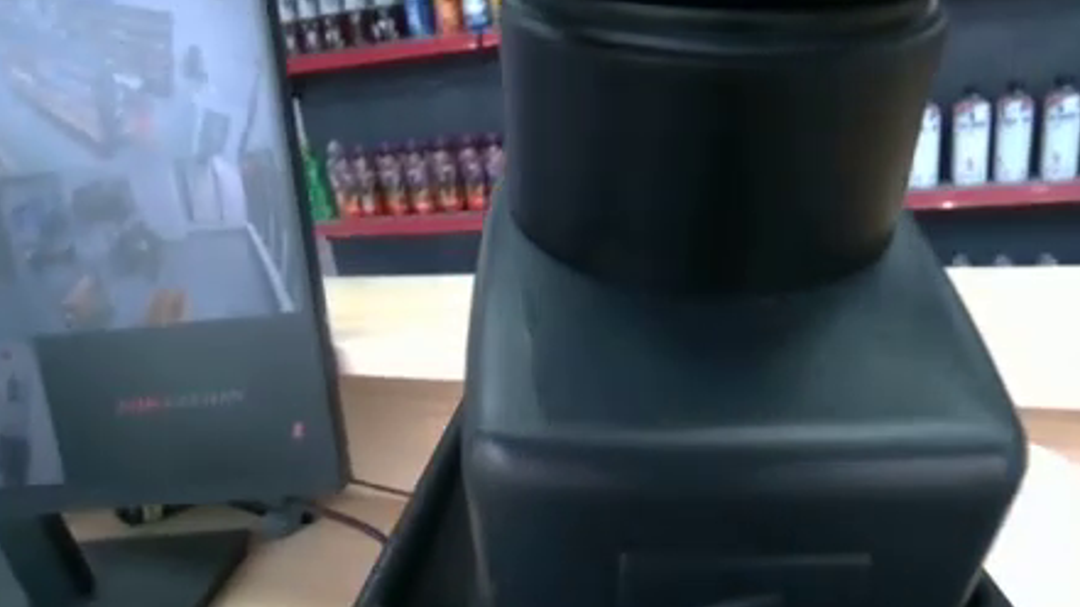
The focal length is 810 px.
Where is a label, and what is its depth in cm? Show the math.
Location: (973, 111)
Endpoints: (969, 185), (973, 99)
Span in the image = √((973 − 969)² + (185 − 99)²) = 86 px
True span ≈ 15.4 cm
Depth = focal length × true span ÷ span in the image = 810 × 15.4 ÷ 86 = 145.0 cm
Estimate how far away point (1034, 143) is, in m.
1.50
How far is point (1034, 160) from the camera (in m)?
1.51
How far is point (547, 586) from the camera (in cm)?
5.7
